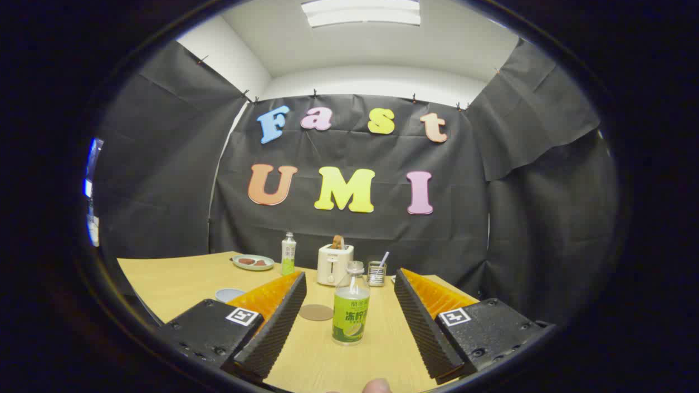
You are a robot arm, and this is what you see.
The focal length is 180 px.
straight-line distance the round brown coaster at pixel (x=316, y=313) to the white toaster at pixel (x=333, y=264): 9.5 inches
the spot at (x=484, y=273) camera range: 27.5 inches
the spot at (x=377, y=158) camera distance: 40.4 inches
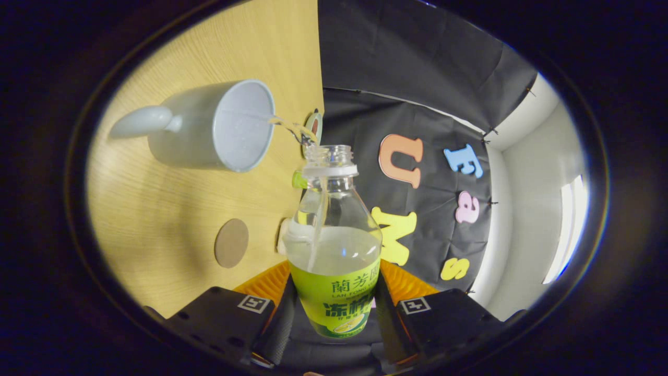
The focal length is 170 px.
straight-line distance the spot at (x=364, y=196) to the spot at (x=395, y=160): 11.1 inches
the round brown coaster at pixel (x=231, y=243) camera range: 11.3 inches
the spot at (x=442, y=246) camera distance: 31.5 inches
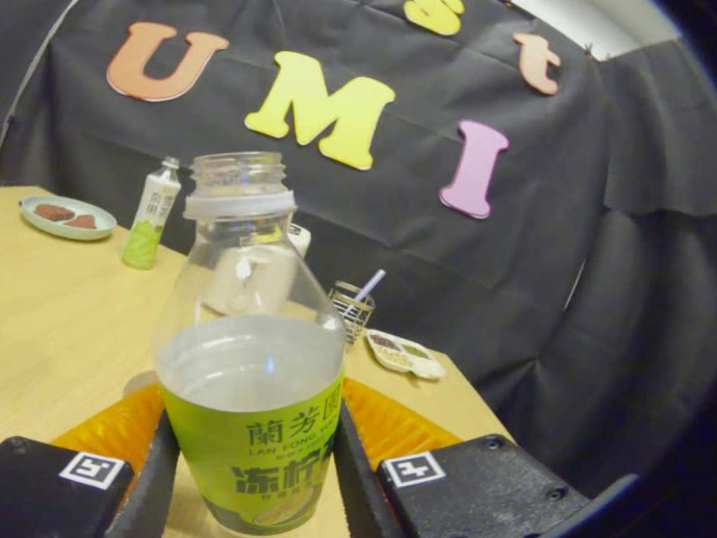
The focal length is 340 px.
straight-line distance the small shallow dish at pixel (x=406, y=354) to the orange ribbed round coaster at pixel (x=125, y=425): 22.5 inches
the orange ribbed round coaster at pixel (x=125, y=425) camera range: 3.2 inches
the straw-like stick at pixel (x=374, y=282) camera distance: 23.5 inches
